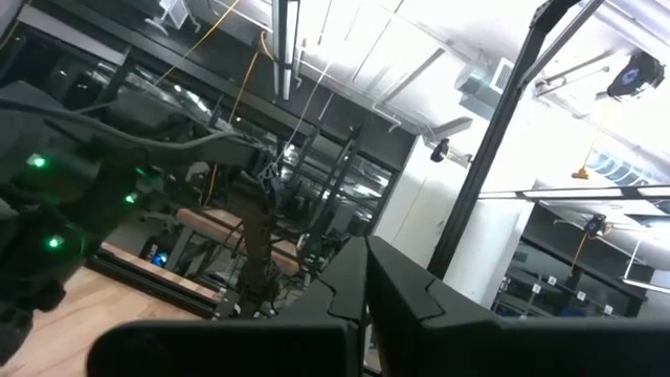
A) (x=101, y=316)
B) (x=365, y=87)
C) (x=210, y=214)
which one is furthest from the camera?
(x=365, y=87)

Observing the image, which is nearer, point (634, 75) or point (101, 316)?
point (101, 316)

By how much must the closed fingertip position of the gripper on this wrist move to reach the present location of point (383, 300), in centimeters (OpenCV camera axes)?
(0.1, 0.7, -2.9)

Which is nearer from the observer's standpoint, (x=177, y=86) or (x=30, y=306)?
(x=30, y=306)

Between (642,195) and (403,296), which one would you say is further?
(642,195)

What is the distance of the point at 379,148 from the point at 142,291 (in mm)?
4811

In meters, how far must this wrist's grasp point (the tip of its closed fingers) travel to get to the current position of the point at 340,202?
4.987

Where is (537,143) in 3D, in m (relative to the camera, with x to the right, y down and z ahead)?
(2.121, -0.506, 3.560)

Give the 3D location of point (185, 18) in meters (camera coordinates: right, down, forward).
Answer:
(-2.209, -2.530, 4.897)

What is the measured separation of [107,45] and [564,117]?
5797 mm

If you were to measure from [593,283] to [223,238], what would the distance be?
5514 mm

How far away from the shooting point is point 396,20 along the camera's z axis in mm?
3202

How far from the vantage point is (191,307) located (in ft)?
2.366

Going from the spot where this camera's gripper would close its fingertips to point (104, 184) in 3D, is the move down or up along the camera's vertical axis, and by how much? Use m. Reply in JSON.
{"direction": "up", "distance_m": 0.025}

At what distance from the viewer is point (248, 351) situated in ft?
0.116

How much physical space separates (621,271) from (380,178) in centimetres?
392.8

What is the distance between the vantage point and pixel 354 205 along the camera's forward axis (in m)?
5.125

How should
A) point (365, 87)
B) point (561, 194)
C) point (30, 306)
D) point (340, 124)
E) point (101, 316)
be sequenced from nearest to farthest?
point (30, 306) < point (101, 316) < point (561, 194) < point (365, 87) < point (340, 124)

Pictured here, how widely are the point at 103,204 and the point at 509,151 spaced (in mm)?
3875

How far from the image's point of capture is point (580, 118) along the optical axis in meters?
3.327

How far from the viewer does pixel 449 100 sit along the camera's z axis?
416.2 cm

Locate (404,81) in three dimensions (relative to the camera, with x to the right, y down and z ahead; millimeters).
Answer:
(823, -1351, 4132)

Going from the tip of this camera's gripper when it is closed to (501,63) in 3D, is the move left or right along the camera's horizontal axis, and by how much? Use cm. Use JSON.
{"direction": "right", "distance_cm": 142.8}

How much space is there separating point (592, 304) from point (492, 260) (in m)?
1.852

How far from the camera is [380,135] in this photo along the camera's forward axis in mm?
5330

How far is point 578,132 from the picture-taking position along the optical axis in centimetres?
335.4

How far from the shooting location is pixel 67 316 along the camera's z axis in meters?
0.501
